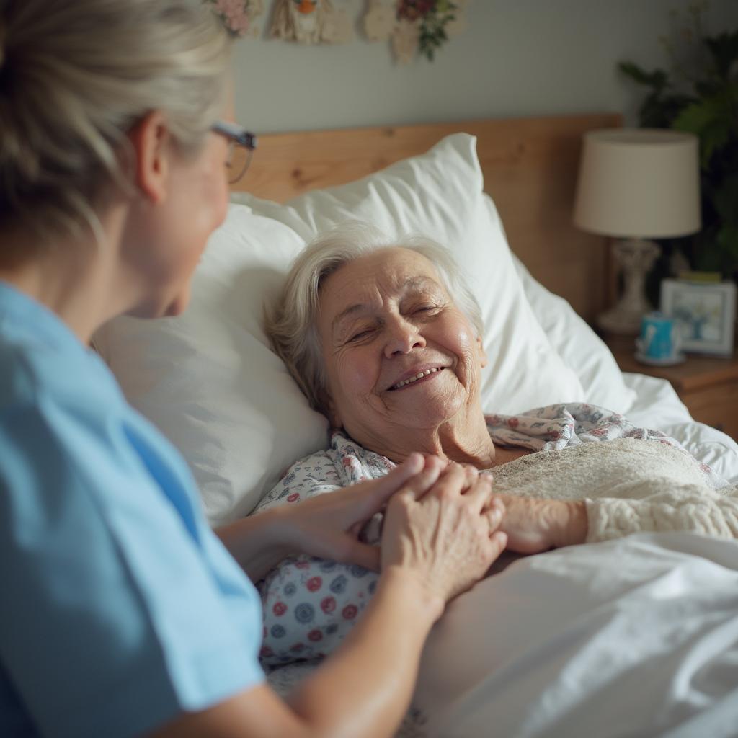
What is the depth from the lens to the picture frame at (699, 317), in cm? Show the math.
Edge pixels: (659, 308), (736, 308)
Actual size across the line of sight ≈ 24.3 cm
Apparent size = 736 − 659 = 77 px
Focal length ≈ 910 px
Distance from the camera = focal length × actual size ÷ apparent size = 910 × 24.3 ÷ 77 = 287.2 cm
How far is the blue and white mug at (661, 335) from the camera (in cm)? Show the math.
Edge pixels: (658, 312), (658, 365)
Actual size across the line of sight ≈ 16.4 cm
Apparent size = 365 − 312 = 53 px
Distance from the camera = focal length × actual size ÷ apparent size = 910 × 16.4 ÷ 53 = 281.6 cm
